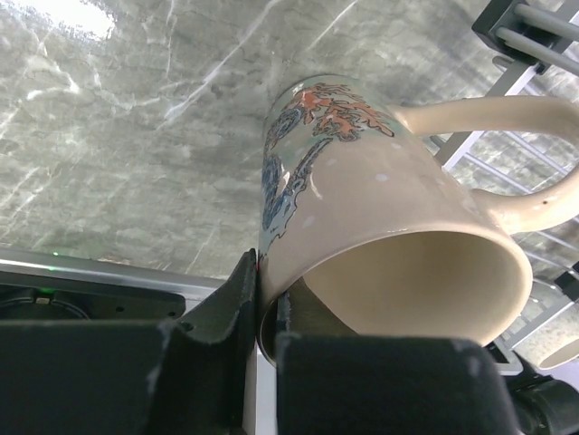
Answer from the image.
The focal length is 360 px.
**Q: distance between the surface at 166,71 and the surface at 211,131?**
41 millimetres

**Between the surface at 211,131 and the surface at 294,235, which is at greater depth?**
The surface at 211,131

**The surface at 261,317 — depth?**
89 millimetres

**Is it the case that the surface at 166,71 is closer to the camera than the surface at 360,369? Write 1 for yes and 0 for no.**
0

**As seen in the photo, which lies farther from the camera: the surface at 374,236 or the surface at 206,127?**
The surface at 206,127

